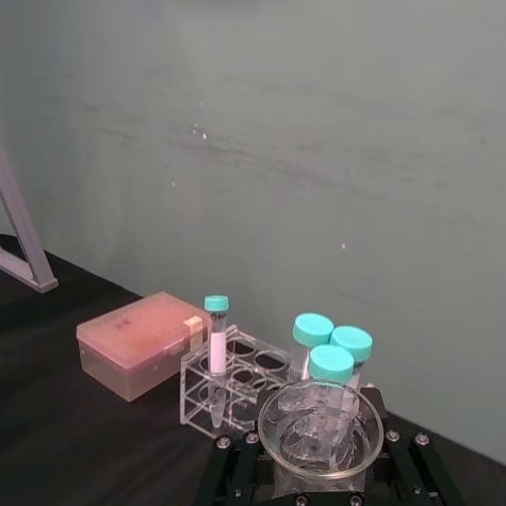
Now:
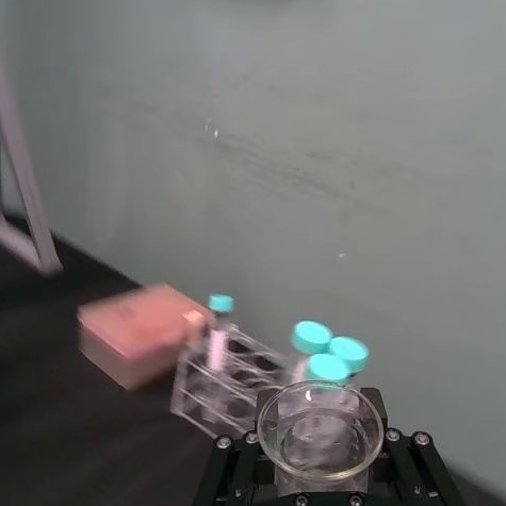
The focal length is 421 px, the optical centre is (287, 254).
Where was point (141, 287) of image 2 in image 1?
[141, 298]
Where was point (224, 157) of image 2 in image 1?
[214, 160]
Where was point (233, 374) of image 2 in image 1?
[235, 375]
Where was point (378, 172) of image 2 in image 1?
[371, 157]
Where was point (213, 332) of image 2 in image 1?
[211, 334]
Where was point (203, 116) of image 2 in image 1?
[190, 121]
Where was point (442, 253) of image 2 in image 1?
[445, 232]
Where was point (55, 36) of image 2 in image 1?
[37, 59]
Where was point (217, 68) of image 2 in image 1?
[198, 71]
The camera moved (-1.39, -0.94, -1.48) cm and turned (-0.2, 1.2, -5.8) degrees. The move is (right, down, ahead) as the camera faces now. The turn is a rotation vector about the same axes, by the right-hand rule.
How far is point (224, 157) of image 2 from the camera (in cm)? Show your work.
In image 1: (214, 160)
Lens distortion: small
Without the rotation = (214, 160) rotated by (0.2, -1.2, 5.8) degrees = (215, 151)
Disparity in x = 215 - 224 = -9 px, too small to triangulate
Depth ≈ 82.5 cm
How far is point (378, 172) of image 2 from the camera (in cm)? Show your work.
In image 1: (371, 157)
Lens distortion: small
Without the rotation = (371, 157) rotated by (0.2, -1.2, 5.8) degrees = (371, 164)
Disparity in y = 164 - 172 = -8 px, too small to triangulate
Depth ≈ 67.2 cm
